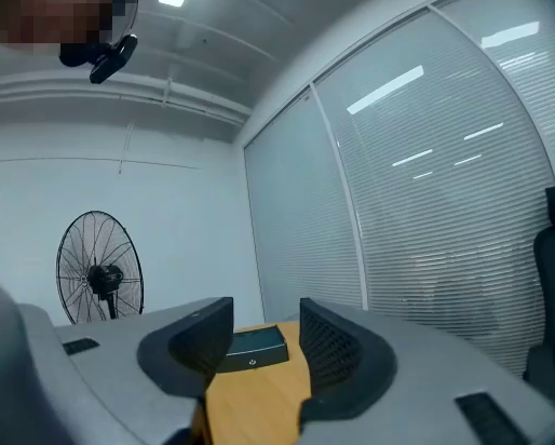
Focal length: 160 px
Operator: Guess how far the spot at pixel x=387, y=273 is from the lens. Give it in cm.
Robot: 79.8 centimetres
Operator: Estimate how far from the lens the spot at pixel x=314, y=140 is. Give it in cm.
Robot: 116.7 centimetres
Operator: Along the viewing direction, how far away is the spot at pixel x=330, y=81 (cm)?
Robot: 100.8 centimetres
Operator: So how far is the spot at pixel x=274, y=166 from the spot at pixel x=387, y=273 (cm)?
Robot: 127.1 centimetres
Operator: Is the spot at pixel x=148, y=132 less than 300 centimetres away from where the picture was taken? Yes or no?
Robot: yes
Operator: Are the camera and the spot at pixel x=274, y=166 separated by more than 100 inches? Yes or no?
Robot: no
